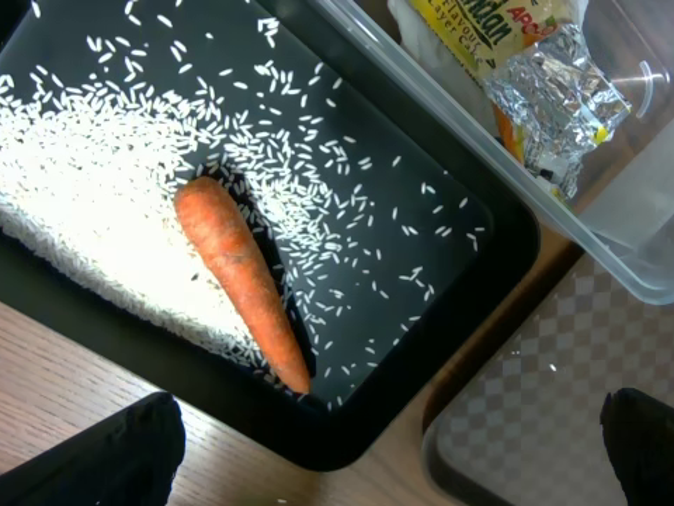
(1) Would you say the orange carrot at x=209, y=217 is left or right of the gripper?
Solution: Left
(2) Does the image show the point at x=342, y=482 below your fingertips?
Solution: Yes
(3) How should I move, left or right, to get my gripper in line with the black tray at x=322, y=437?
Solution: Left
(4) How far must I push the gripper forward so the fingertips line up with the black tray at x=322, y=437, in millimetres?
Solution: 133 mm
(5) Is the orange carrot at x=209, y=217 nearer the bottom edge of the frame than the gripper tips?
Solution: No
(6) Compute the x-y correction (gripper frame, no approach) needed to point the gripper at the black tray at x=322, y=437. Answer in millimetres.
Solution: 41 mm to the left / 155 mm down
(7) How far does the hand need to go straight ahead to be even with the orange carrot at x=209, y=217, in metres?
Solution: 0.133 m
